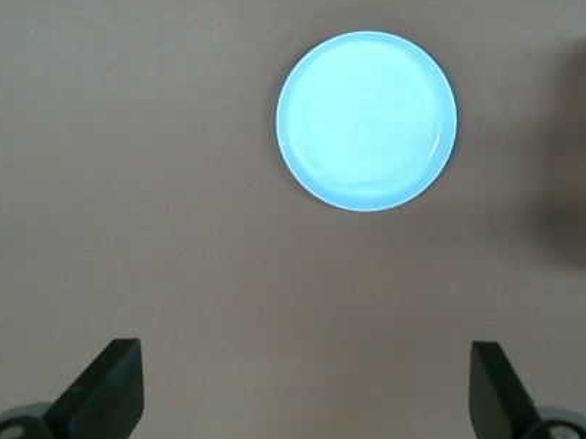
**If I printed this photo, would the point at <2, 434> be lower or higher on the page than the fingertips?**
The point at <2, 434> is lower in the photo.

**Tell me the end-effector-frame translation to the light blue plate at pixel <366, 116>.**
The fingertips will meet the light blue plate at pixel <366, 116> after a gripper-frame move of 37 mm right, 73 mm up and 431 mm forward.

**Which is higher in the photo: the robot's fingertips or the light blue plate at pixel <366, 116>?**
In the photo, the light blue plate at pixel <366, 116> appears higher than the robot's fingertips.

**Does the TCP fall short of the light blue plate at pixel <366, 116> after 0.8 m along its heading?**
No.

